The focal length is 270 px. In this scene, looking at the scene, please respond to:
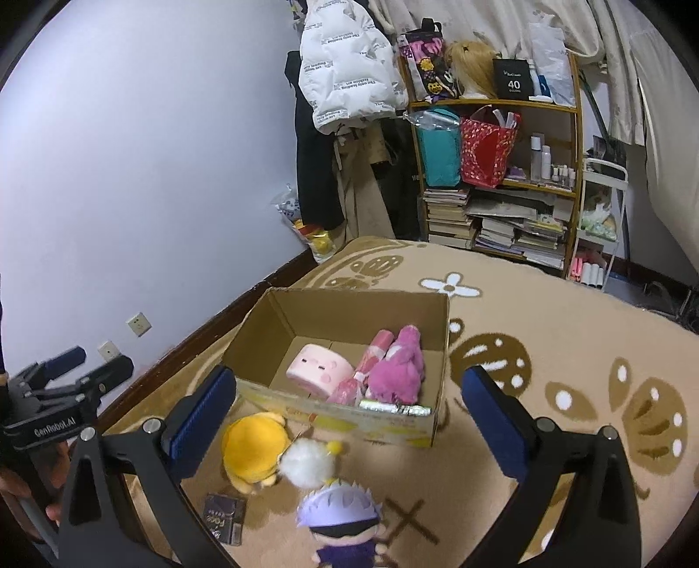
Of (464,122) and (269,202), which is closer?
(464,122)

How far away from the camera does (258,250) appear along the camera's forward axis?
1278mm

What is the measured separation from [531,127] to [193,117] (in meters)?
1.421

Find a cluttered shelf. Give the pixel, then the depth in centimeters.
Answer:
(504, 183), 85.7 centimeters

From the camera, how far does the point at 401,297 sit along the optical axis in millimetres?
306

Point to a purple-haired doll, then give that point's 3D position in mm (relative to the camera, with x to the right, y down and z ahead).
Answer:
[343, 520], at (-5, 208, 177)

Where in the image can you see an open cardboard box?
(441, 332)

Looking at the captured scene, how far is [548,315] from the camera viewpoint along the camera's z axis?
350 mm

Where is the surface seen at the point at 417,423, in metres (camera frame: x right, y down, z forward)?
(0.058, 0.113, 0.205)

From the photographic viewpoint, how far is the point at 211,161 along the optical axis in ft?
3.169

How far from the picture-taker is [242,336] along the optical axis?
1.059ft

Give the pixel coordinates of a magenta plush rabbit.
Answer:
[400, 371]

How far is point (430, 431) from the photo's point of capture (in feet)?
0.702

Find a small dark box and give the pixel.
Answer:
[225, 518]

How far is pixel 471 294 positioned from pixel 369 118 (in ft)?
2.543

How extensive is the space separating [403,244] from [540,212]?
0.739 m

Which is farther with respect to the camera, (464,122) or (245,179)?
(245,179)

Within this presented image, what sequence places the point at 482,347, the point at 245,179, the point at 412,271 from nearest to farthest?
the point at 482,347
the point at 412,271
the point at 245,179

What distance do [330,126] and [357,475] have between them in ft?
3.091

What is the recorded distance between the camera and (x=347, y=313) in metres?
0.355

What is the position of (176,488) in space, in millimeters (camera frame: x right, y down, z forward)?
(-41, 47, 41)

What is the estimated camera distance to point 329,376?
0.312 m

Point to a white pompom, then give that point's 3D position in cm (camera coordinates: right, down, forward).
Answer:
(306, 463), at (-4.4, 18.0, 23.6)
